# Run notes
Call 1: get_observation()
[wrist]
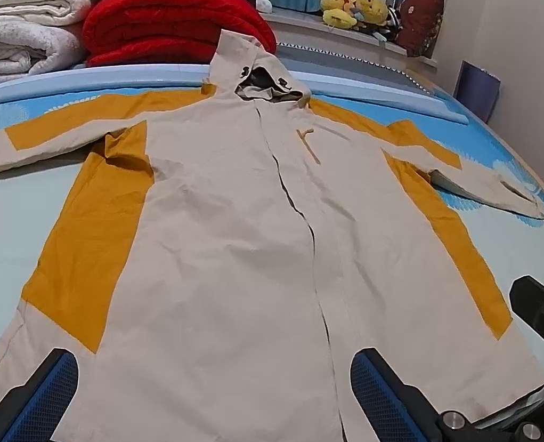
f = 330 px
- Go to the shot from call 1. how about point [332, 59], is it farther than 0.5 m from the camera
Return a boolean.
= true
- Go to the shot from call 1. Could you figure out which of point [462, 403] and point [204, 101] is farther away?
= point [204, 101]
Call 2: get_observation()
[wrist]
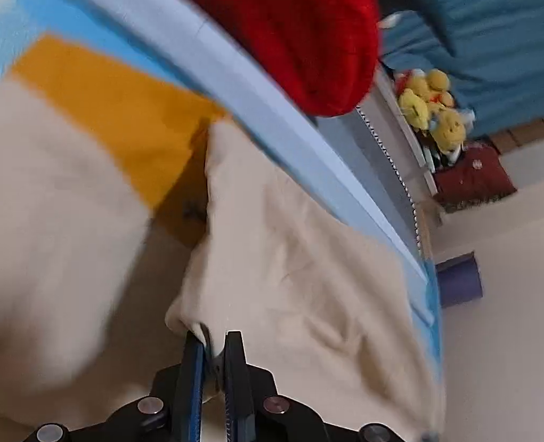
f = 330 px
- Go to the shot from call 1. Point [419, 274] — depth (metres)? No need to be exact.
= 0.40
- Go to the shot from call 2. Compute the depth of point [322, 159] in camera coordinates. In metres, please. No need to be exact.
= 0.58
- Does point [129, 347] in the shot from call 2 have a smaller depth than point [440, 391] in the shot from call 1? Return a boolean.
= true
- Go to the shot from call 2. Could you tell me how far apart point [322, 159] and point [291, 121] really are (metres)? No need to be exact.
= 0.10
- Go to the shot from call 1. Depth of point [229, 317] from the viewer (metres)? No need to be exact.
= 0.30
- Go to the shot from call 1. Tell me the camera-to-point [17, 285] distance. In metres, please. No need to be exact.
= 0.27
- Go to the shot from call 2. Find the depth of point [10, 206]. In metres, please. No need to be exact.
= 0.14
